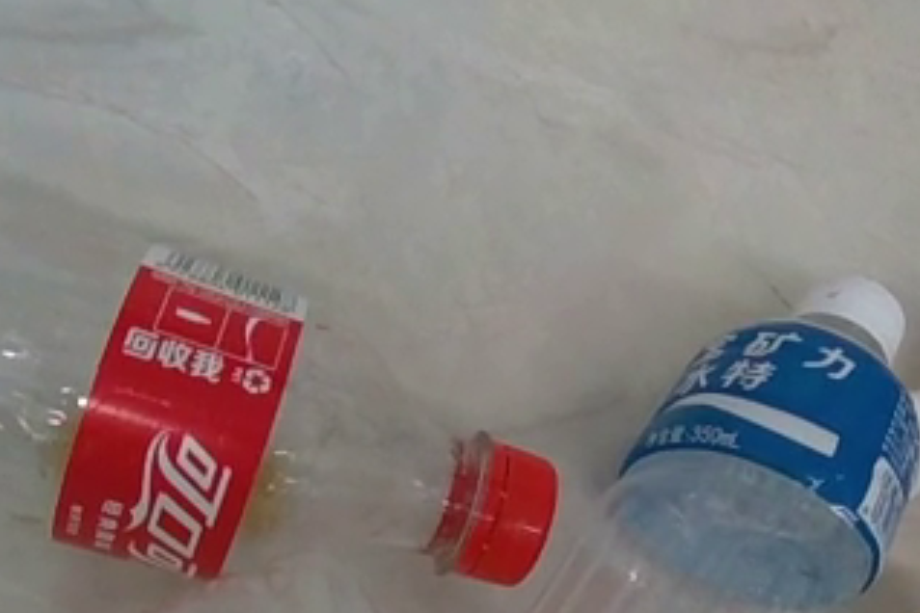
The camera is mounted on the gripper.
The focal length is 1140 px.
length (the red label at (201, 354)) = 5.6 centimeters
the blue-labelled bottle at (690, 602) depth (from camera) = 24.0 centimeters
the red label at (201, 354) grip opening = 3.0 centimeters
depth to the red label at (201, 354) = 20.3 centimeters
